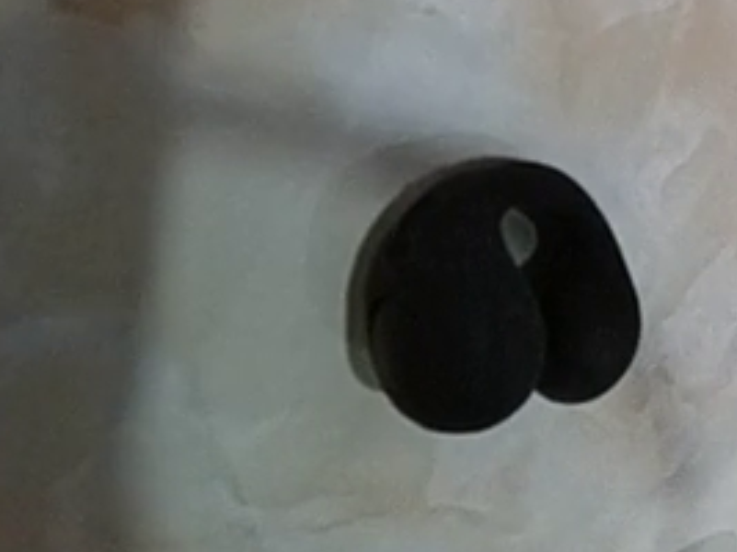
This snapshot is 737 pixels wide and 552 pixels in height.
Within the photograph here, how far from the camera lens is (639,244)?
0.10 meters

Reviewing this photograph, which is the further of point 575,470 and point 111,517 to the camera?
point 575,470

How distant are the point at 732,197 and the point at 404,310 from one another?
4.5 cm

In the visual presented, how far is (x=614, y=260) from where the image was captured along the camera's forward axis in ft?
0.28

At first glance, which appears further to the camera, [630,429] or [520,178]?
[630,429]

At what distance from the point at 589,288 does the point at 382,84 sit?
0.03 m

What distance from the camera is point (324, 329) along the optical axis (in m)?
0.08

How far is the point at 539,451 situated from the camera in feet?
0.33

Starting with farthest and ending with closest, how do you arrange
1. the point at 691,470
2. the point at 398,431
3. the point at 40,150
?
the point at 691,470
the point at 398,431
the point at 40,150

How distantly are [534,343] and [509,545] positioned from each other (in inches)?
1.48

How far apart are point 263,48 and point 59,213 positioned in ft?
0.07

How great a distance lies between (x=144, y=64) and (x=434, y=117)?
0.082 feet

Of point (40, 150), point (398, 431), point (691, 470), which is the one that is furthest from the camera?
point (691, 470)

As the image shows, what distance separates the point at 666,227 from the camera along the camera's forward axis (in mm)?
96

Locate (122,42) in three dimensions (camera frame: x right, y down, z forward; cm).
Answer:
(-1.7, -1.7, 6.5)

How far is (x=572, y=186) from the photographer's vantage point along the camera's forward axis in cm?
8.3

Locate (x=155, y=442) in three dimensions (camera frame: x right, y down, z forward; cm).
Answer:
(-1.8, 1.5, 8.0)

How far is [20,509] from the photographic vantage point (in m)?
0.08

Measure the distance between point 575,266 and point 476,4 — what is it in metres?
0.03

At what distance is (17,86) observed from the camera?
63 mm

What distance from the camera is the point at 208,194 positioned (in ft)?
0.24

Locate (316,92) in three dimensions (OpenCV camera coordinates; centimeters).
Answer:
(-0.4, -1.4, 7.3)
